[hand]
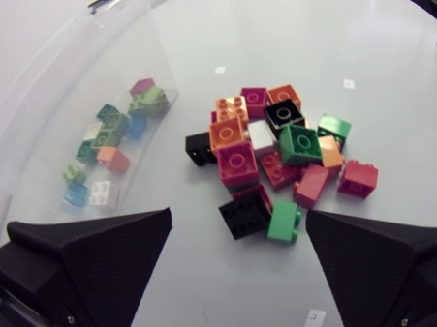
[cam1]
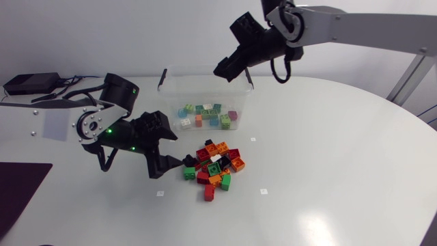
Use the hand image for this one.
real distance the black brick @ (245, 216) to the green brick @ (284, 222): 1.2 inches.
